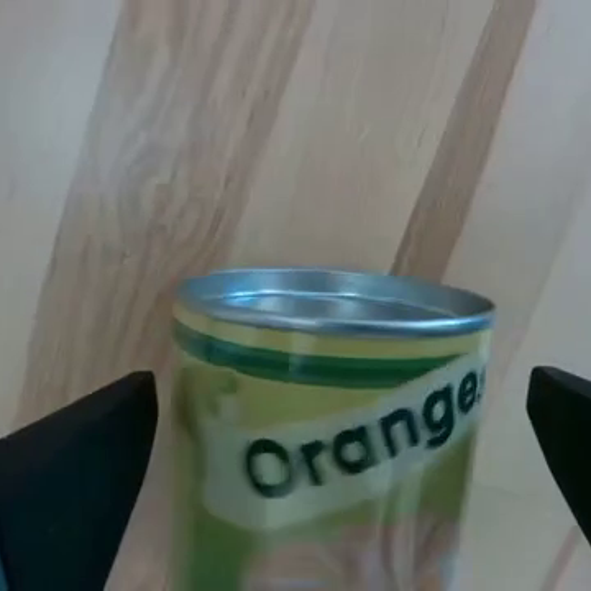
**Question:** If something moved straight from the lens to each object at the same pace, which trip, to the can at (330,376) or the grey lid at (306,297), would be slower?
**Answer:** The grey lid

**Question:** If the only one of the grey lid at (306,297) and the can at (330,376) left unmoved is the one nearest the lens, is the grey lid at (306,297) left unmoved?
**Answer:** No

